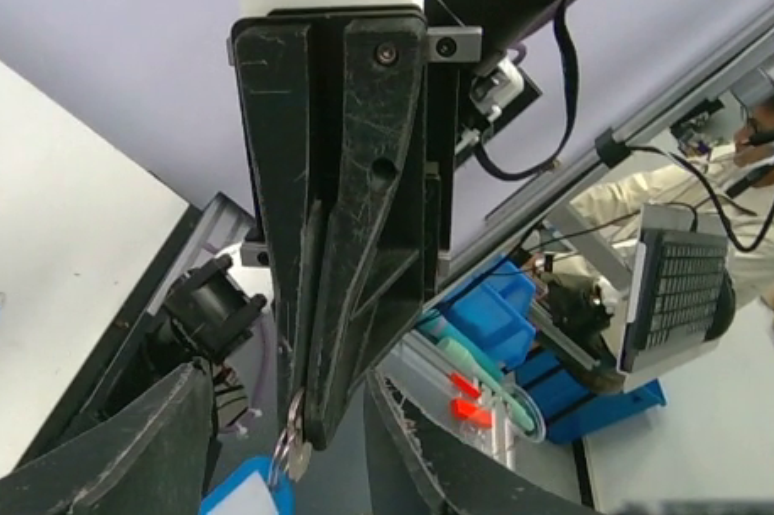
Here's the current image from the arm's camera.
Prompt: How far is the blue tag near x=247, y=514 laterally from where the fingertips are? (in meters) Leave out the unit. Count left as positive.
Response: 0.011

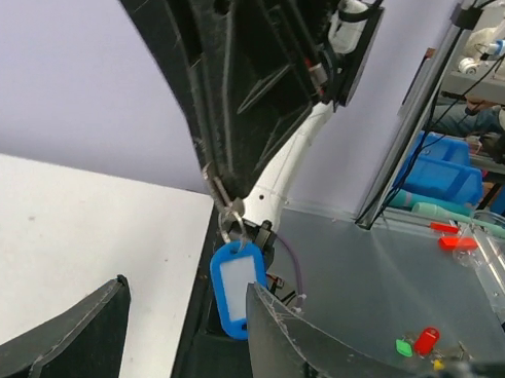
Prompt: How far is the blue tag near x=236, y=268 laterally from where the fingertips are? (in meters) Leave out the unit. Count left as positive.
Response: -0.020

